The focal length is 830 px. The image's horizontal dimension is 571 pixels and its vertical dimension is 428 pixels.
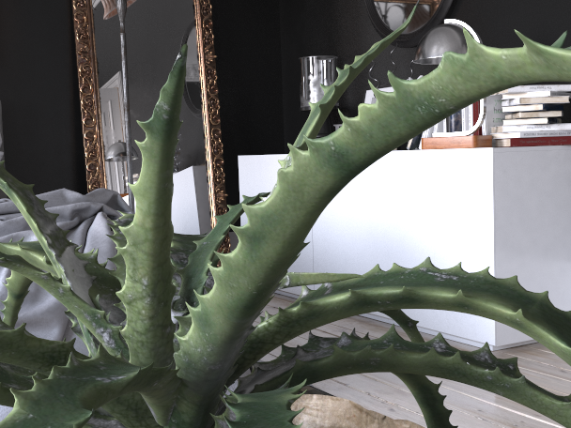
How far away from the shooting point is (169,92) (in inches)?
10.0

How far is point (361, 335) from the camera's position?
401 cm

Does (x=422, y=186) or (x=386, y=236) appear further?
(x=386, y=236)

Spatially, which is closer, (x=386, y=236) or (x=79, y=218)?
(x=79, y=218)

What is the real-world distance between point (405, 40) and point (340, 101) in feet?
2.80

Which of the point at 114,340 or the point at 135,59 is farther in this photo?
the point at 135,59

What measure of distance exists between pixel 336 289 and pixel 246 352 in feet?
0.14

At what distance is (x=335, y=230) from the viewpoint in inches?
179

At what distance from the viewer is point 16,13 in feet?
17.5

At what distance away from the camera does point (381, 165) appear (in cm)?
414

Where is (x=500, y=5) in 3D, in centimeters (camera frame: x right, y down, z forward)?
(110, -107, 426)

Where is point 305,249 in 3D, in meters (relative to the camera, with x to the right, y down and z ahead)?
(0.12, 0.21, 4.85)

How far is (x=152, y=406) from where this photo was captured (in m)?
0.32

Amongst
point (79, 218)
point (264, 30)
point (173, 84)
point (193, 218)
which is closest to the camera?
point (173, 84)

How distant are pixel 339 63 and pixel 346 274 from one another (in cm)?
540

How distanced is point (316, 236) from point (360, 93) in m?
1.17

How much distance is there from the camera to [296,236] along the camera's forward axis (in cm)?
23

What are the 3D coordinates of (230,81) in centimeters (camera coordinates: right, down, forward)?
(-40, -97, 607)

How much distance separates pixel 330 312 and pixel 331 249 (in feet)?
14.1

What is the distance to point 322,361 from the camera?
0.35 m

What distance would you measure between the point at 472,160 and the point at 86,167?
2801mm

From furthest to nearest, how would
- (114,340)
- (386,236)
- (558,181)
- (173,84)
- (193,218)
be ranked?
(193,218) → (386,236) → (558,181) → (114,340) → (173,84)

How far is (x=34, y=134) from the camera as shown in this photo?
5406 millimetres
